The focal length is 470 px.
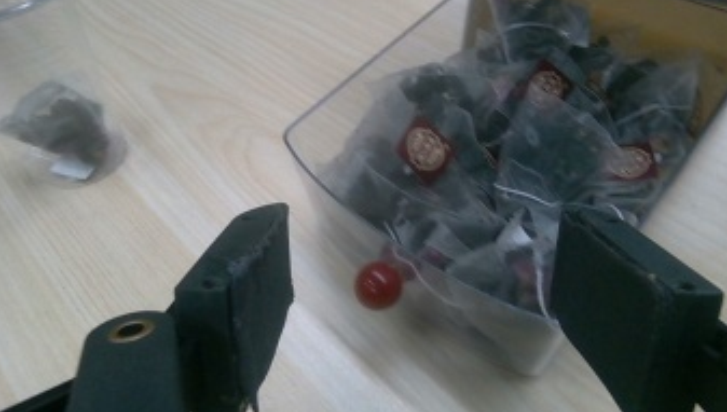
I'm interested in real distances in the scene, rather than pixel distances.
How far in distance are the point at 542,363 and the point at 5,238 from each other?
0.25 meters

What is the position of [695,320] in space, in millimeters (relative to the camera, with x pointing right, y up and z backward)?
(48, -17, -66)

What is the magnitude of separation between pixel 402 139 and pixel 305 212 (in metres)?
0.09

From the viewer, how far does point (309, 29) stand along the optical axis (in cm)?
35.2

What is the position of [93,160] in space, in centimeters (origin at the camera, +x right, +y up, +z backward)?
(-14.1, 2.4, -24.9)

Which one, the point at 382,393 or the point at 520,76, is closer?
the point at 382,393

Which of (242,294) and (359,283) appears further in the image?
(359,283)

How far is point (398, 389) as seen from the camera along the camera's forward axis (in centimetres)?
17.6

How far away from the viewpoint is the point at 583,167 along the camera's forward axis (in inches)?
7.38

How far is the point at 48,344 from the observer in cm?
19.2

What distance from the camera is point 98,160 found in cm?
25.0

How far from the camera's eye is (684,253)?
0.706 ft

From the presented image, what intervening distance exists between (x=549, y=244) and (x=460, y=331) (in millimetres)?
51

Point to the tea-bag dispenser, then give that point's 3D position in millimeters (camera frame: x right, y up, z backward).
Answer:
(525, 160), at (66, 18, -189)

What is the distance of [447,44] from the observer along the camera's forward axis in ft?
0.74

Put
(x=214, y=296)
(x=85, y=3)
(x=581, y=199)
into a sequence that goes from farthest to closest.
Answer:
(x=85, y=3)
(x=581, y=199)
(x=214, y=296)

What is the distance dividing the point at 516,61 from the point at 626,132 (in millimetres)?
56

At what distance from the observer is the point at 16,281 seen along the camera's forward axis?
21.2 cm
